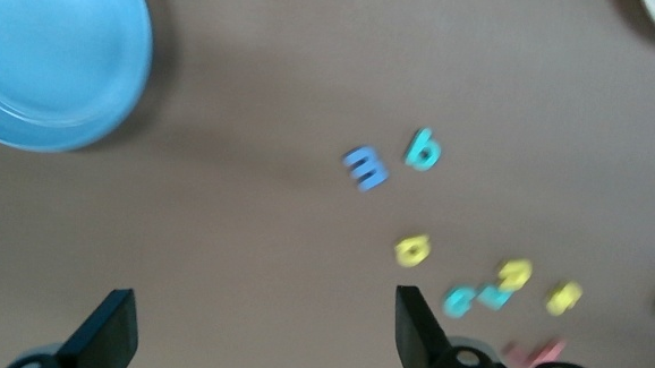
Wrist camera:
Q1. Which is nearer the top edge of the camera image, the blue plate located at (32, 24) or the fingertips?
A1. the blue plate located at (32, 24)

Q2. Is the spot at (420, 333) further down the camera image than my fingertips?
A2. yes

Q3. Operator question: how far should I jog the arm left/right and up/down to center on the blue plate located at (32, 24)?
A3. left 8.3 inches, up 5.2 inches

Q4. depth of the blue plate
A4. 14.4 inches

